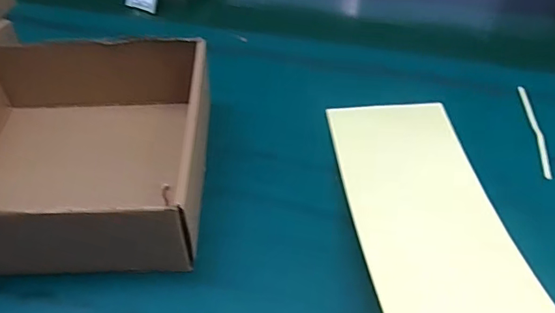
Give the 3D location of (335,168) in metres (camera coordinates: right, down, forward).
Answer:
(0.048, 0.010, 0.398)

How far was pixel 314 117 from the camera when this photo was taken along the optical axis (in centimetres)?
44.6

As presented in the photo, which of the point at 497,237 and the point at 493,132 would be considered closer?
the point at 497,237

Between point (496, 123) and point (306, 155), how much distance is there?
18.0 centimetres

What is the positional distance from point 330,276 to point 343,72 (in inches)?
9.24

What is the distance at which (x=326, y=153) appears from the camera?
1.354ft

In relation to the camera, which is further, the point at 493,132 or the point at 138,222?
the point at 493,132

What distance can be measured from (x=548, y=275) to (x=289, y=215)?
18.1 cm

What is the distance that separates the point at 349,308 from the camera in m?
0.321

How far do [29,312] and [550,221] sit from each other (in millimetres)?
374

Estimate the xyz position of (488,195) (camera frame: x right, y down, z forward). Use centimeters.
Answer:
(16.5, 3.1, 38.0)

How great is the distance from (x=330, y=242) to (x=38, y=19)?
49.6 centimetres

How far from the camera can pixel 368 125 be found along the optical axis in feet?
1.451

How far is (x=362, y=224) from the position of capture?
0.345m

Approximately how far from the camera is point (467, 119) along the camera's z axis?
1.468 feet

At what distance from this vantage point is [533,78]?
1.622 feet

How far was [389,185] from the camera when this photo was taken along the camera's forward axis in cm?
38.6

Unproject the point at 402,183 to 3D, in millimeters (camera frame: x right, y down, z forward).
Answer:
(101, 22, 389)

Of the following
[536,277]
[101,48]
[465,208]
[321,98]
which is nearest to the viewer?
[536,277]

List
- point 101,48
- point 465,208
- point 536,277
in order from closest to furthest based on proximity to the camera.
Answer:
point 536,277
point 465,208
point 101,48

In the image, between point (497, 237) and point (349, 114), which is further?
point (349, 114)

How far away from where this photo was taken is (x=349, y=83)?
0.484 metres

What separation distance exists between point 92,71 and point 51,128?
10.1 cm
